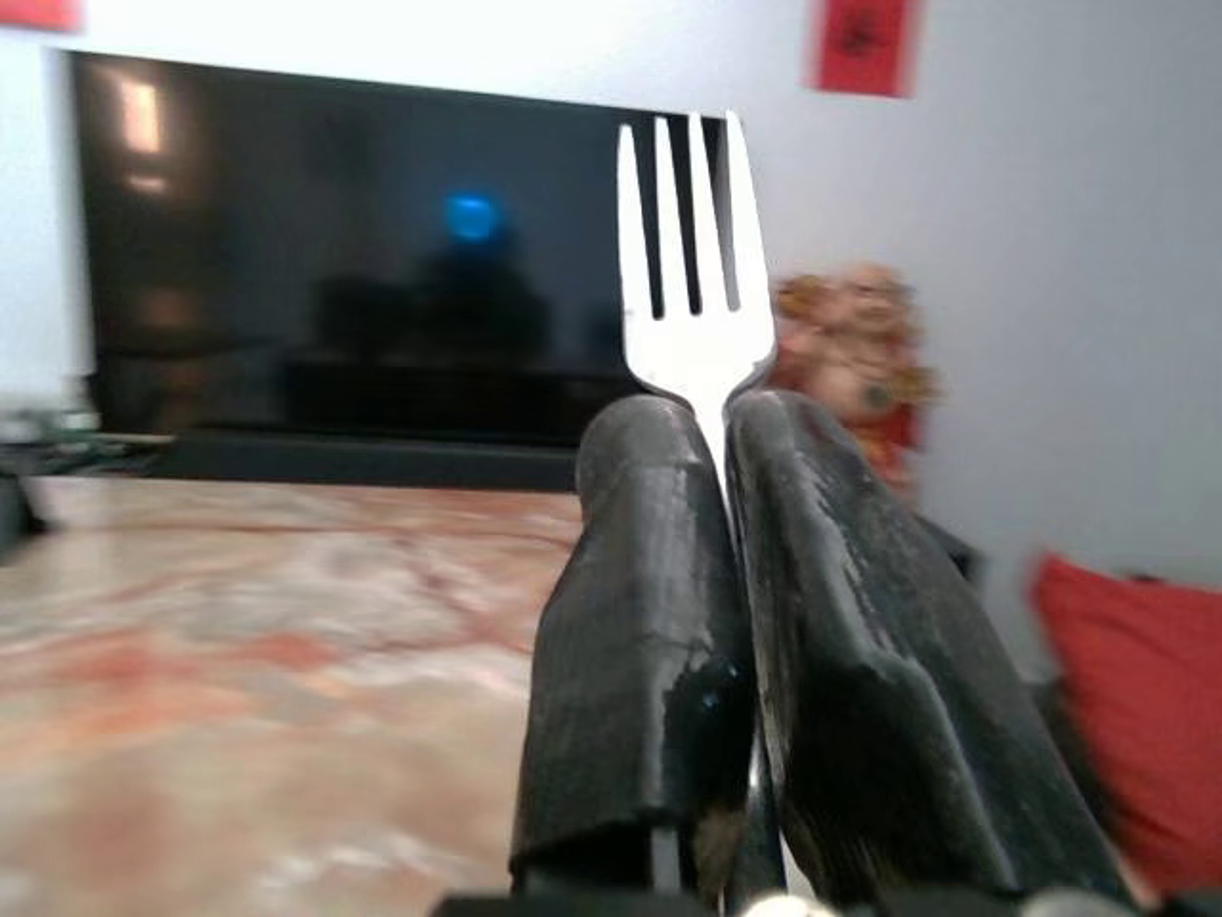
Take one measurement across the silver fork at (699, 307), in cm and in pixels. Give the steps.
Real size ≈ 2.2 cm
Opposite edges: (624, 311), (769, 304)
Apparent size = √((769 − 624)² + (311 − 304)²) = 145 px
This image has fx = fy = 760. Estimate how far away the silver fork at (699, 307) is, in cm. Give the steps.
Distance from the camera = focal length × real size / apparent size = 760 × 2.2 / 145 = 11.5 cm
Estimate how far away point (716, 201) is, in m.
0.127
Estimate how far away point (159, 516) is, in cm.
77.8
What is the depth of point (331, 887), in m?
0.301
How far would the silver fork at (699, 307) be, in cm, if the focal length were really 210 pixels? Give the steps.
Distance from the camera = focal length × real size / apparent size = 210 × 2.2 / 145 = 3.2 cm
